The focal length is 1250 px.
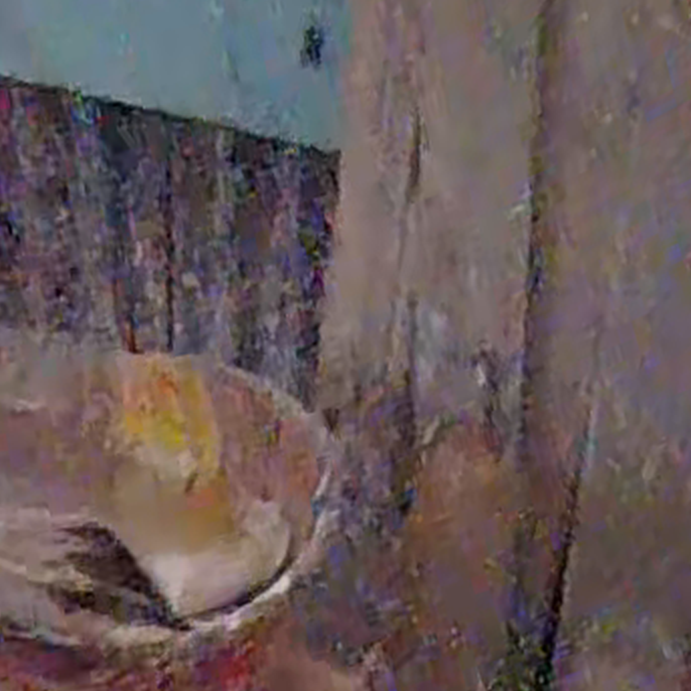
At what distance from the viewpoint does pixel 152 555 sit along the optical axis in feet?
2.711

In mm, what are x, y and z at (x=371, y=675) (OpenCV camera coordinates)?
(17, 216, 808)

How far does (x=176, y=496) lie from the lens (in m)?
0.820

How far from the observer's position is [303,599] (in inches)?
31.21

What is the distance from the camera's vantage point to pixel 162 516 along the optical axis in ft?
2.703

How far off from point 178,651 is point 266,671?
58 millimetres

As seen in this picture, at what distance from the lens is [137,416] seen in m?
0.815

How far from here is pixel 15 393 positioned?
806mm

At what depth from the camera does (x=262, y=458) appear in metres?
0.841

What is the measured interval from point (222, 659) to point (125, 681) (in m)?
0.063

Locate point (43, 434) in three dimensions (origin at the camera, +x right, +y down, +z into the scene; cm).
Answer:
(-19.9, 5.8, 81.1)

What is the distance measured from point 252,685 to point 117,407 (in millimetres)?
200

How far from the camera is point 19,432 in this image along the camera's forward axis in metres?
0.810

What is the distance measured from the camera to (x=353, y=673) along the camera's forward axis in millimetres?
806

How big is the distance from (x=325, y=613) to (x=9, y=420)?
0.791 feet

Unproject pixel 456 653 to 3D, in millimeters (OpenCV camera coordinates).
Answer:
(74, 205, 829)
